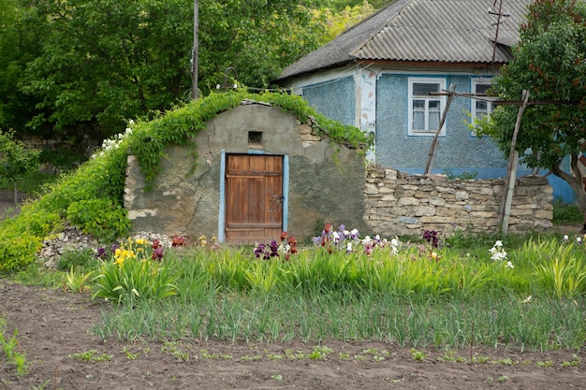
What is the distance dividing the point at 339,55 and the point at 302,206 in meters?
6.65

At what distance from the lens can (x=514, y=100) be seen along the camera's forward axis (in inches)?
548

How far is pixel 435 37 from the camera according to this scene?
60.5 feet

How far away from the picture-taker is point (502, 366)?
577cm

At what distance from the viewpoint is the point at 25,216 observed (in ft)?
40.0

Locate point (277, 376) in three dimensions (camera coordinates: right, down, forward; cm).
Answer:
(-10, 121, 533)

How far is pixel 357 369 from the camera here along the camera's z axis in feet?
18.3

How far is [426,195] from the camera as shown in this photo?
13672 millimetres

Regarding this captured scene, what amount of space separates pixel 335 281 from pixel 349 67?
10.5 m

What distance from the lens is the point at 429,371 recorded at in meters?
5.53

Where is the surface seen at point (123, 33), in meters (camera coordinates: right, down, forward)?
(-4.64, -4.42, 21.80)

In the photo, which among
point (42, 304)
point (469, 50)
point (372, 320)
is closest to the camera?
point (372, 320)

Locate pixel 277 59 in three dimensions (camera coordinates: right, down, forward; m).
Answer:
(-0.49, -4.28, 25.16)

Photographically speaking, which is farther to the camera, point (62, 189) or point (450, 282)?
point (62, 189)

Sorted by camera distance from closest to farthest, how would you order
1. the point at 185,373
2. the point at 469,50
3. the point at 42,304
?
1. the point at 185,373
2. the point at 42,304
3. the point at 469,50

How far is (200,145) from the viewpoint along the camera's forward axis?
12.5 m

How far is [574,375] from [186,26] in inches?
669

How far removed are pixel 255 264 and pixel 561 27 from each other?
7.37m

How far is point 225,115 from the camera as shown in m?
12.6

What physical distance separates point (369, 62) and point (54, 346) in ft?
41.1

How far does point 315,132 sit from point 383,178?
143 cm

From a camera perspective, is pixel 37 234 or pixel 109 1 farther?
pixel 109 1
